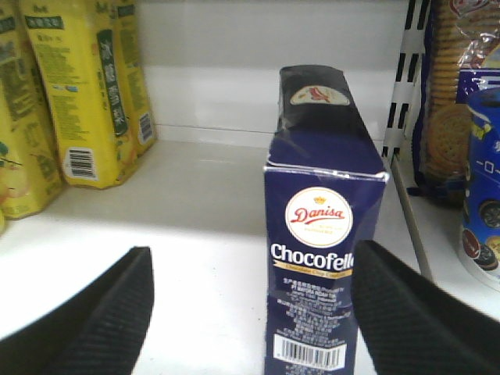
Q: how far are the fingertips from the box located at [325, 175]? 4.1 cm
